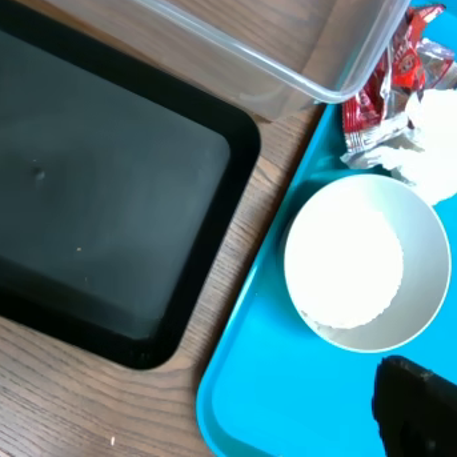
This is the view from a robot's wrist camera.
The real-world width of the small pale ceramic bowl at (363, 196) is close to 0.117 metres.
